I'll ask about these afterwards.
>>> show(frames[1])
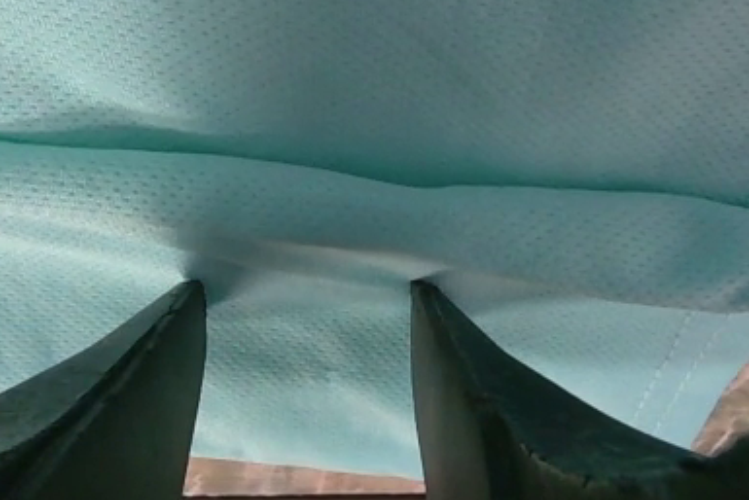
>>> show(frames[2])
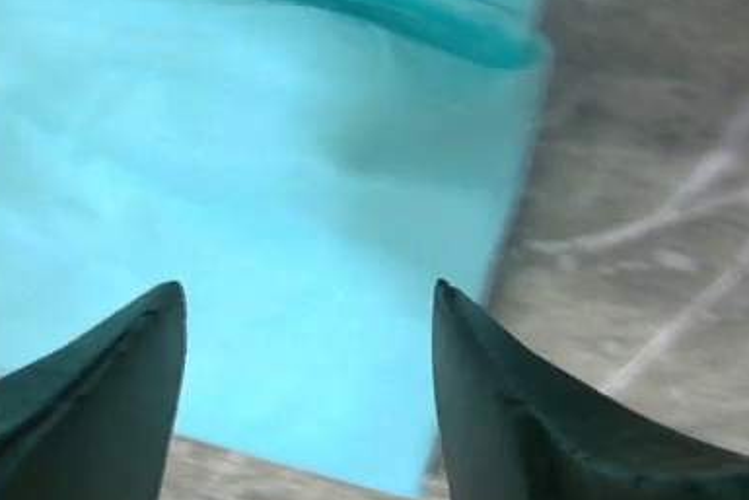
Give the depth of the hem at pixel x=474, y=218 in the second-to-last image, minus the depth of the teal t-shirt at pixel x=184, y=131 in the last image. -0.06 m.
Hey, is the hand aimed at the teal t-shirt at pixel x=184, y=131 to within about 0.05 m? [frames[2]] Yes.
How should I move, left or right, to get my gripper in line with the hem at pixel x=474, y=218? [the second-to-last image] Right.
